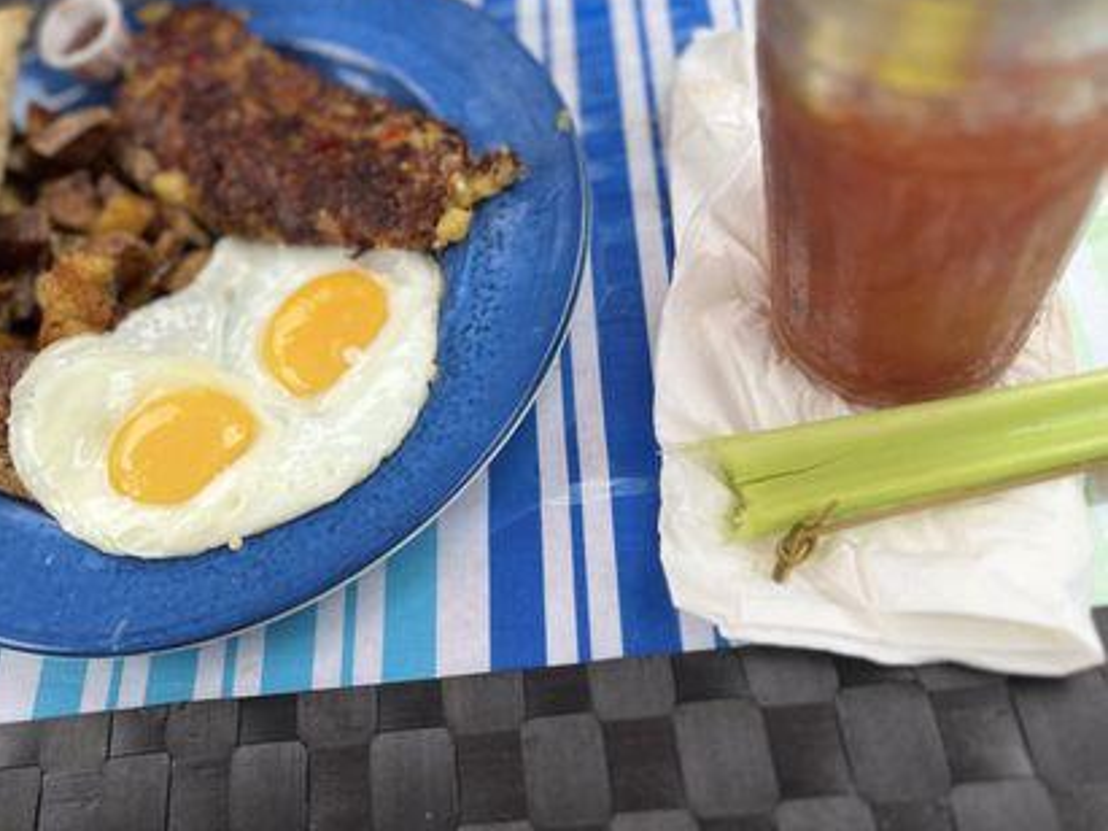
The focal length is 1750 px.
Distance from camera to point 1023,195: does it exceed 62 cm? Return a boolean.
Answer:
false
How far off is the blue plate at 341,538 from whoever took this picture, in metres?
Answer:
The camera is 0.479 m from the blue plate at 341,538.
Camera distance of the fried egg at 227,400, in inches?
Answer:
20.9 in.
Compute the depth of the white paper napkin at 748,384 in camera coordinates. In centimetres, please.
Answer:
Maybe 48.9 cm.
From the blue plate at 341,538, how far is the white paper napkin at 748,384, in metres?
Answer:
0.121 m
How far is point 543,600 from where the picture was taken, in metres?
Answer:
Somewhere near 0.480 m.
